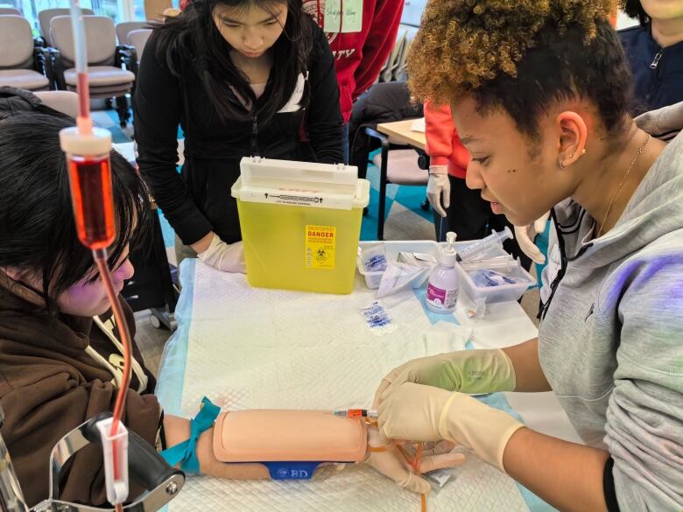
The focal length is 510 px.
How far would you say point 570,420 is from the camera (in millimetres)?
958

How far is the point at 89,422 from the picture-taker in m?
0.44

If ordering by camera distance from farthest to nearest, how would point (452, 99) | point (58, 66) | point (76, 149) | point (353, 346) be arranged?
point (58, 66), point (353, 346), point (452, 99), point (76, 149)

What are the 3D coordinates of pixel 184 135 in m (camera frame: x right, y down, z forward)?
(-0.46, -0.35, 1.47)

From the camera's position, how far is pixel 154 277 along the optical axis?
87.4 inches

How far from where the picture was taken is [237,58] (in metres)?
1.35

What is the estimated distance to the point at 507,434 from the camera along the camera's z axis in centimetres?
81

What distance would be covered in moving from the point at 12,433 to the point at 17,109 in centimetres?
67

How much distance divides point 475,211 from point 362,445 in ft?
4.87

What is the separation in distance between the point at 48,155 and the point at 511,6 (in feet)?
2.16

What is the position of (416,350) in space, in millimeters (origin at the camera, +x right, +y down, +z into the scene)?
(174, 220, 1178)

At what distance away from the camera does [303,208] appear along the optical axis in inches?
48.5

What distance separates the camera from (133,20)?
6.73 metres

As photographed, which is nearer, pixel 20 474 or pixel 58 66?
pixel 20 474

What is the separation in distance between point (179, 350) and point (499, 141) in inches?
31.7

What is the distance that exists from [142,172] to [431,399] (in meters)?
1.01

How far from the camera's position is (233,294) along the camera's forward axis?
1.34 m

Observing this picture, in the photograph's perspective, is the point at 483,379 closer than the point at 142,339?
Yes

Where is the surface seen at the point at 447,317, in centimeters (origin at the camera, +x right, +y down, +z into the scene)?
(27, 16, 130)

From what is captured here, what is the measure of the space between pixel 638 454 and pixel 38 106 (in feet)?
3.83

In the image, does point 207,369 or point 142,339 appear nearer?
point 207,369

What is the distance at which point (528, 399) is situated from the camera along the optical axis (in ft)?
3.52

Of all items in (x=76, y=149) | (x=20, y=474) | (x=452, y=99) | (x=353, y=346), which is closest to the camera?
(x=76, y=149)
